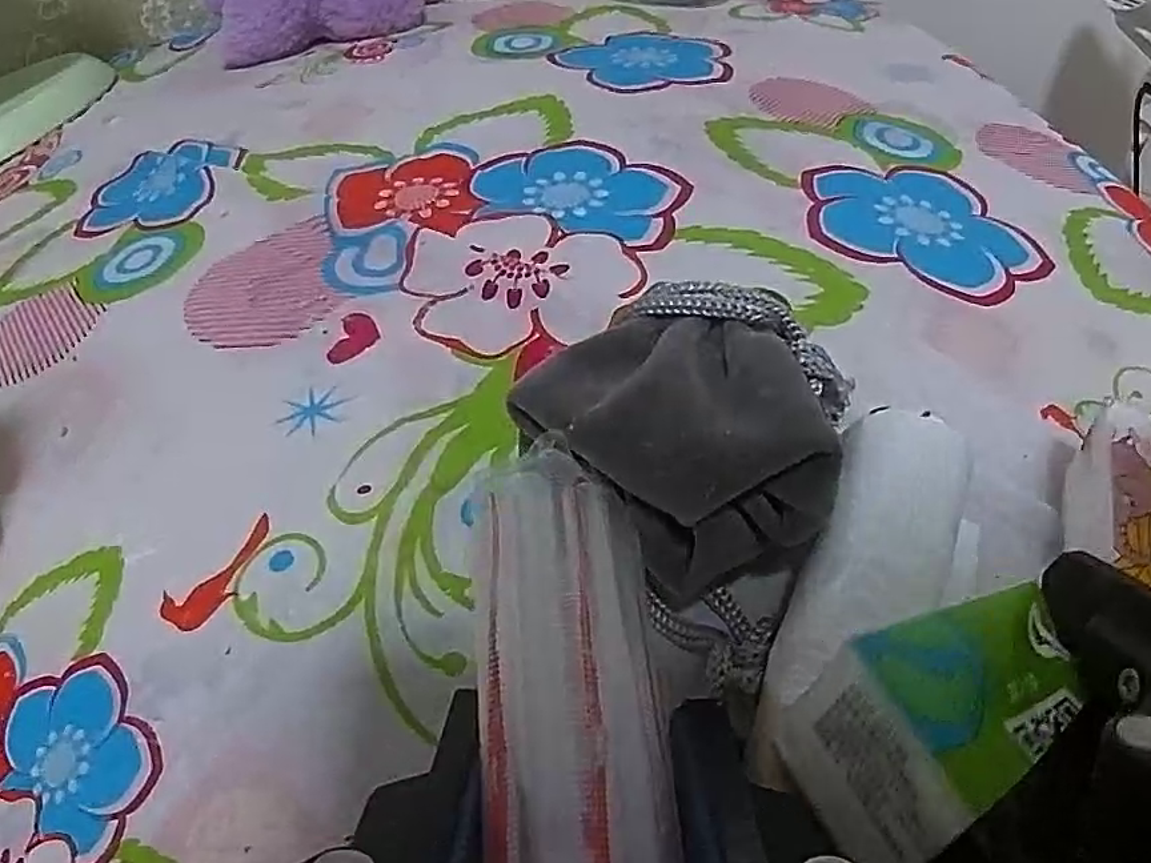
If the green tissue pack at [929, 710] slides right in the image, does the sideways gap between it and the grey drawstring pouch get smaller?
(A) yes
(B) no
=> B
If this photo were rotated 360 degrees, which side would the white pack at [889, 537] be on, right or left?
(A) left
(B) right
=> B
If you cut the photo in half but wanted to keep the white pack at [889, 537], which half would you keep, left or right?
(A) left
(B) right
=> B
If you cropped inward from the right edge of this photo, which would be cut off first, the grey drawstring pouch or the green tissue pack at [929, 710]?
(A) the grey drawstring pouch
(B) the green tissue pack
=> B
